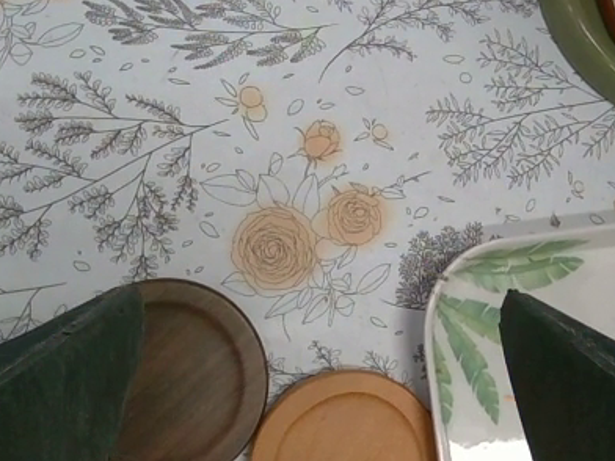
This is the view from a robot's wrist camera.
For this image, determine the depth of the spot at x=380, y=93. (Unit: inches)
Approx. 11.8in.
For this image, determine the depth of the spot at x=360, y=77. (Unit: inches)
Approx. 11.8in.
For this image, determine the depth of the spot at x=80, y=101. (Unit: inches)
Approx. 10.8in.
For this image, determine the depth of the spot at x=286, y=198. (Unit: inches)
Approx. 11.3in.
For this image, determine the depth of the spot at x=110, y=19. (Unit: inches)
Approx. 11.1in.
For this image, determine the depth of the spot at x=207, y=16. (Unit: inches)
Approx. 11.4in.
